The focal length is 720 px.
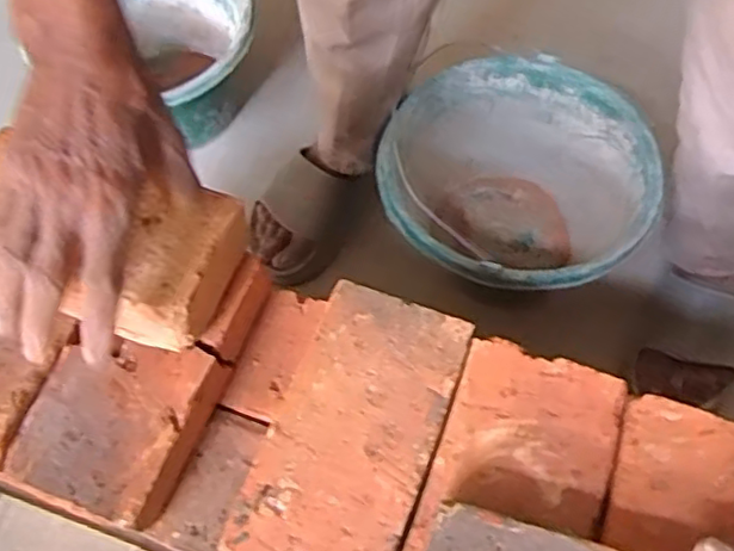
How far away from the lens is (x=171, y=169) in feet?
1.322

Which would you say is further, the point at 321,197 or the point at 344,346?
the point at 321,197

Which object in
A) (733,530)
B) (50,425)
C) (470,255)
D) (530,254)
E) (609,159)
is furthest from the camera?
(530,254)

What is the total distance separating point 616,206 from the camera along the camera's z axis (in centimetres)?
76.5

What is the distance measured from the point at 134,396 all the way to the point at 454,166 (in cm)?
53.5

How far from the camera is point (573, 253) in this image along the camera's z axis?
831 millimetres

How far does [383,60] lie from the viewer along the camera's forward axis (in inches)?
24.75

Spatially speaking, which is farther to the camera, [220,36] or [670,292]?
[220,36]

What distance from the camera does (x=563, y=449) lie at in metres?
0.432

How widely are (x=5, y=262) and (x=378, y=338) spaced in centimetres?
22.4

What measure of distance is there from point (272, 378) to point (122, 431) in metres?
0.109

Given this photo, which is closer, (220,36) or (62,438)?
(62,438)

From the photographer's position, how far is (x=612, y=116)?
0.754 m

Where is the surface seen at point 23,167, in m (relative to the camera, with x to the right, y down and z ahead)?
(-0.177, -0.056, 0.368)

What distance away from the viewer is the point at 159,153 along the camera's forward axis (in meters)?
0.395

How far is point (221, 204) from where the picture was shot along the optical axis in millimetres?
463

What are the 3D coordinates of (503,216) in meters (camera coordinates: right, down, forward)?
(0.165, -0.072, 0.881)

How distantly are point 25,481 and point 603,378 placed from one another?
36.1cm

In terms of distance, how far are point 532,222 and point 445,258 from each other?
0.759ft

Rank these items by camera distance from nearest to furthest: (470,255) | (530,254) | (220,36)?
(470,255) → (530,254) → (220,36)

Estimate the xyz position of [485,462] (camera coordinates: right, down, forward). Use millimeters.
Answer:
(70, 110, 431)

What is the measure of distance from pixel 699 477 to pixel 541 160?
1.557ft

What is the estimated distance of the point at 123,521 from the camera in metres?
0.432
